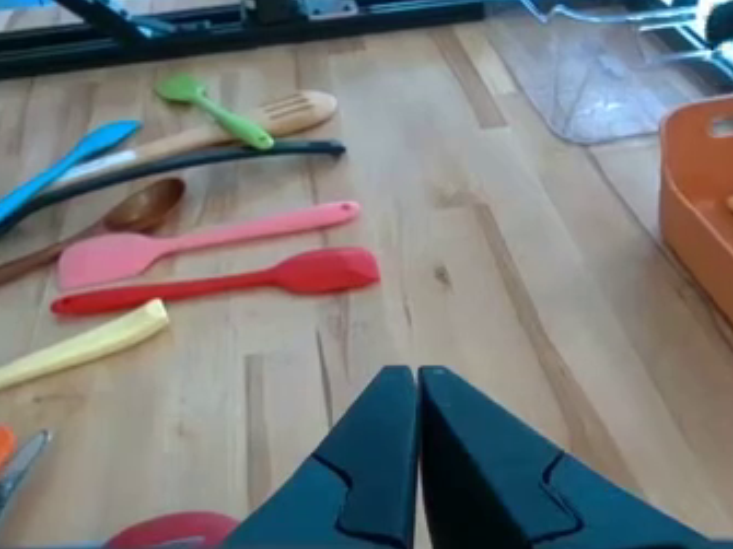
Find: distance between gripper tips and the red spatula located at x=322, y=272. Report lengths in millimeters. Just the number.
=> 351
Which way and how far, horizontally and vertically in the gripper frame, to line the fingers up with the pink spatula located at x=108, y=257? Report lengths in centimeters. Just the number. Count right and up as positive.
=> -18.1, -9.7
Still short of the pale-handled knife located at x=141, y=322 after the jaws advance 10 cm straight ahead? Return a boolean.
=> true
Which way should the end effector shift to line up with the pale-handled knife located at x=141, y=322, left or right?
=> left
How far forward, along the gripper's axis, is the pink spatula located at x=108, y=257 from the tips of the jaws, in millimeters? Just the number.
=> 360
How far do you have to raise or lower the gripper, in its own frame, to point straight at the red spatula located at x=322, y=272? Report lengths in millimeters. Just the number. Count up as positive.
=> -99
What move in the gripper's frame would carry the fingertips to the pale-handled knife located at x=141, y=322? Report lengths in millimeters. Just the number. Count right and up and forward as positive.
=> -142, -116, 295
